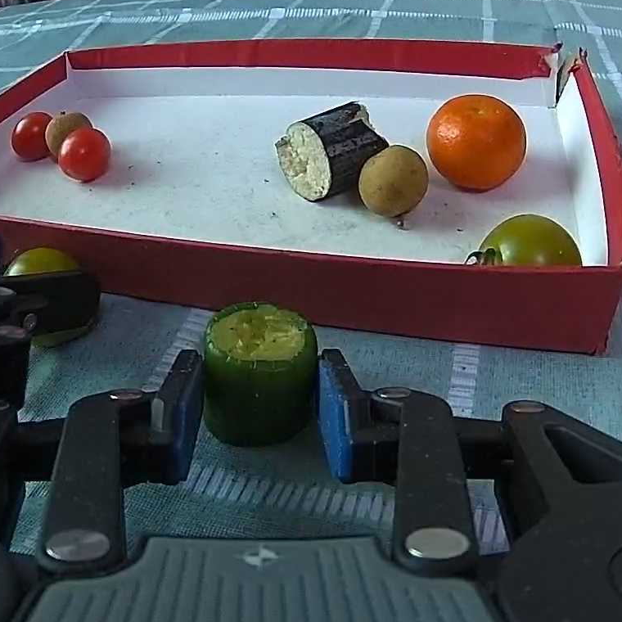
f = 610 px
Hooking the tray at (x=194, y=218) and towing it rightward across the picture would take it which way, away from the centre or toward the centre?
[1] away from the centre [2] toward the centre
-> 2
If a hand at the photo's centre retreats from the tray at (x=194, y=218), does it go right or left?
[1] left [2] right
-> 2
